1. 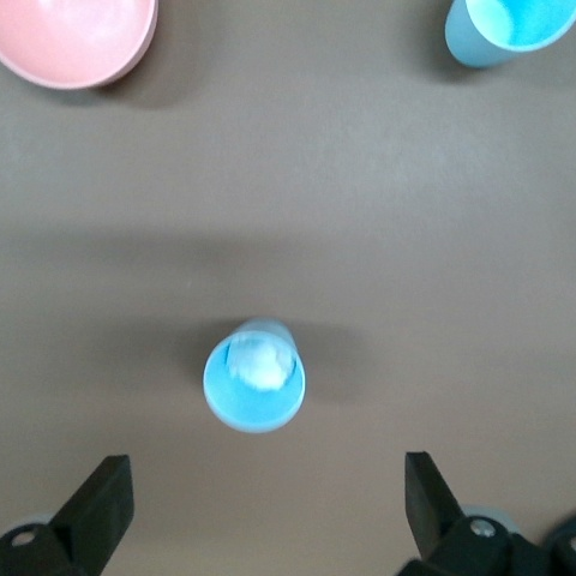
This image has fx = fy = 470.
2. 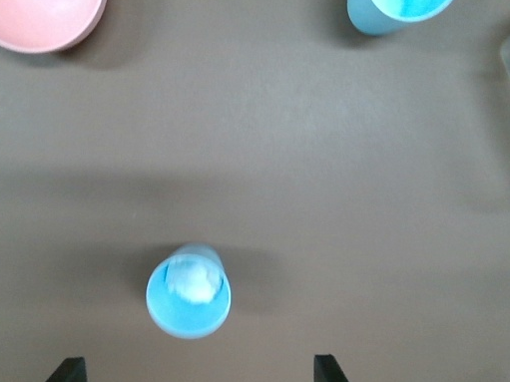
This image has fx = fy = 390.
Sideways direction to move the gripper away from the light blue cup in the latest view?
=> Left
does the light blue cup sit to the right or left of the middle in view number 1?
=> Right
